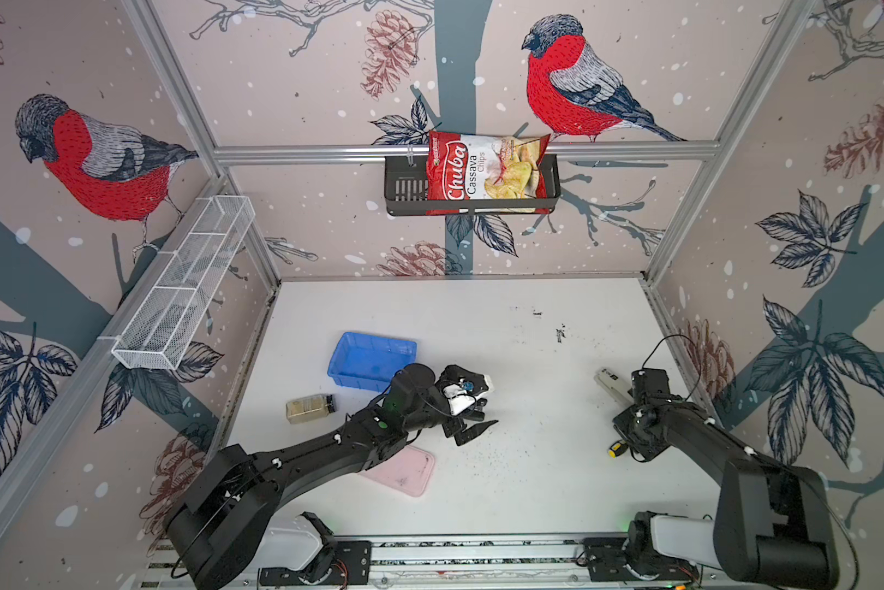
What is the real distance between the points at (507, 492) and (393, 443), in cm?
34.8
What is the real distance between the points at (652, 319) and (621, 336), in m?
0.134
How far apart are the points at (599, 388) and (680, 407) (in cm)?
33.6
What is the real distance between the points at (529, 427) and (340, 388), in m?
0.468
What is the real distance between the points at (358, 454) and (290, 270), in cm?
83.9
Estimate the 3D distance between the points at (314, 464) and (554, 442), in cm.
58.7
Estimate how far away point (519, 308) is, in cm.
115.7
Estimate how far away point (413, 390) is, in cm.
62.1
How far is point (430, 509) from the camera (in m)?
0.817
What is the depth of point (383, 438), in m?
0.609
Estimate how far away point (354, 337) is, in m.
1.035
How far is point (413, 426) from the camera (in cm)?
67.8
